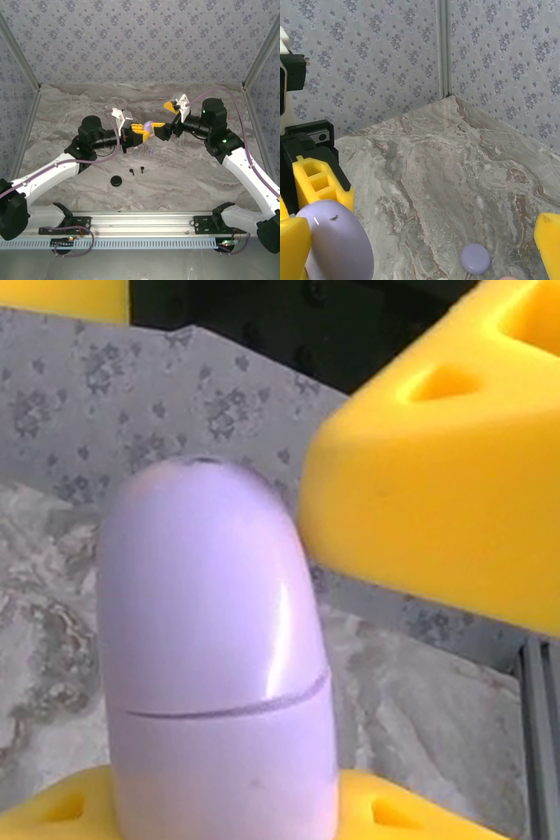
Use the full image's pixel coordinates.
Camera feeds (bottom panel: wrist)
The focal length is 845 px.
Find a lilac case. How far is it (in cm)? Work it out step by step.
Position in the image: (215, 705)
Edges: (107, 715), (331, 691)
Size in the image = √((331 − 107)² + (715 − 691)²) = 225 px
Actual size ≈ 1.9 cm
Distance = focal length × actual size / size in the image = 845 × 1.9 / 225 = 7.1 cm
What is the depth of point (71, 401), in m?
0.76
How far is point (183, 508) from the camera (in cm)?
7.3
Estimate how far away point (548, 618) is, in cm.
8.6
